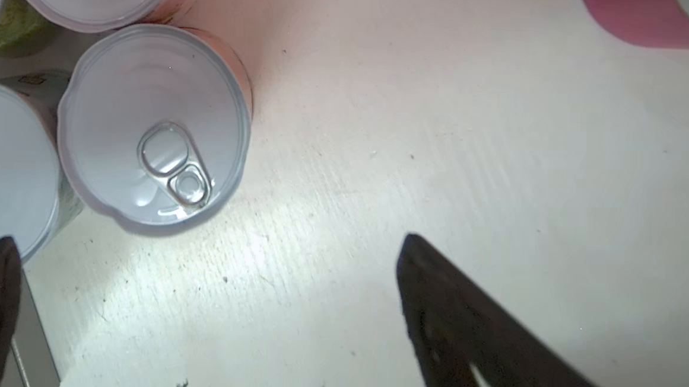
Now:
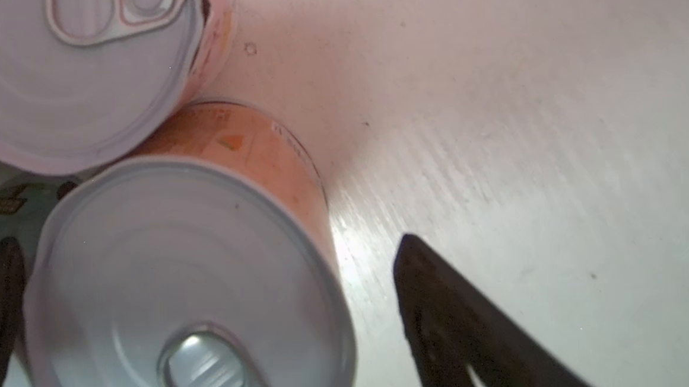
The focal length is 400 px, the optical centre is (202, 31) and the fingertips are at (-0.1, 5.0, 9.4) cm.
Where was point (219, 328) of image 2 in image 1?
[176, 125]
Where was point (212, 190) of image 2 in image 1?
[181, 45]
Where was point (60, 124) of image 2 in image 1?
[93, 3]
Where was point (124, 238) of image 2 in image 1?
[126, 70]
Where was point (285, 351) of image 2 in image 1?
[213, 141]
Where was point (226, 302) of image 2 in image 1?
[182, 111]
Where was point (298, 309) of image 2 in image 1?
[223, 118]
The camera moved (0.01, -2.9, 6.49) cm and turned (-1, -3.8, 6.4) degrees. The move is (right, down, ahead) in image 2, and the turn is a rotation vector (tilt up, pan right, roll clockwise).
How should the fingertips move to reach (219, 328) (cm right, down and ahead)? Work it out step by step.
Same point in image 1: (176, 125)
Lens distortion: small
Without the rotation = (176, 125) rotated by (1, 3.8, -6.4) degrees = (213, 118)
Disparity in y = 118 - 328 = -210 px
Pixels from centre = 118 - 31 = 87 px
Depth = (focal length * move down - pixels from centre * move ahead) / disparity = (400 * (-2.9) - 87 * 6.49) / (-210) = (-1160 - 564.63) / (-210) = -1724.63 / (-210) = 8.2 cm
Right of the camera ~ 0.4 cm
Down from the camera ~ 5.7 cm
Offset = (right, down, depth) - fingertips = (0.4, 5.7, 8.2) - (-0.1, 5.0, 9.4) = (0.5, 0.7, -1.2) cm
Between the fingers? yes
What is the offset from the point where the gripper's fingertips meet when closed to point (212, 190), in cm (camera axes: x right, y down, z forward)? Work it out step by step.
Same point in image 1: (181, 45)
Lens distortion: small
Without the rotation = (181, 45) rotated by (1, 3.8, -6.4) degrees = (209, 39)
Disparity in y = 39 - 190 = -151 px
Pixels from centre = 39 - 31 = 8 px
Depth = (focal length * move down - pixels from centre * move ahead) / disparity = (400 * (-2.9) - 8 * 6.49) / (-151) = (-1160 - 51.92) / (-151) = -1211.92 / (-151) = 8.0 cm
Right of the camera ~ 0.2 cm
Down from the camera ~ 3.0 cm
Offset = (right, down, depth) - fingertips = (0.2, 3.0, 8.0) - (-0.1, 5.0, 9.4) = (0.3, -2.0, -1.4) cm
Between the fingers? no
